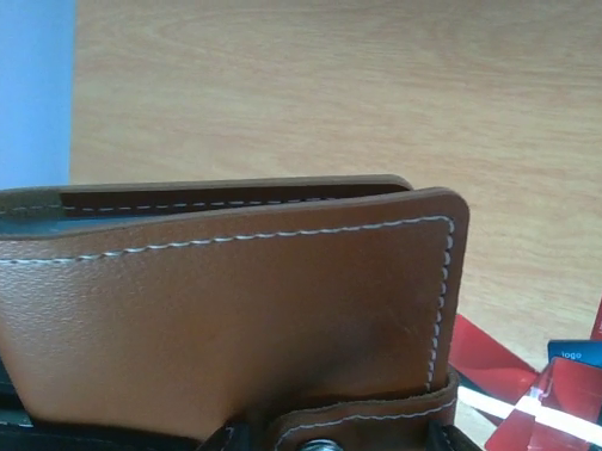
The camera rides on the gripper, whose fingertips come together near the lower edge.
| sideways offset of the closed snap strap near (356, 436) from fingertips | right by 0.4 cm |
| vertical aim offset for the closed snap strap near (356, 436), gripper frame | up by 0.5 cm |
